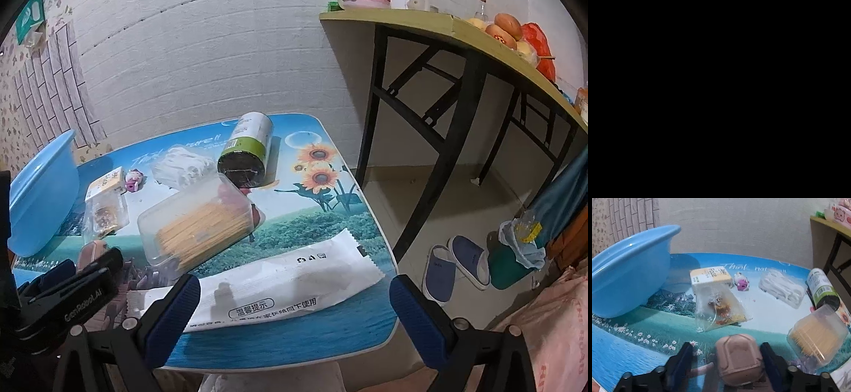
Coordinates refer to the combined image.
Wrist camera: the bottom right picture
real length of the small toy @ [742, 281] (metres)? A rough figure will do.
0.03
how wide the small toy @ [742, 281] is (metres)? A rough figure will do.
0.02
Compute the depth of the white pack @ [783, 288] in camera coordinates. [metres] A rough figure will do.
0.18
What's the depth of the yellow box @ [710, 274] in this frame (metres)? A rough figure will do.
0.19
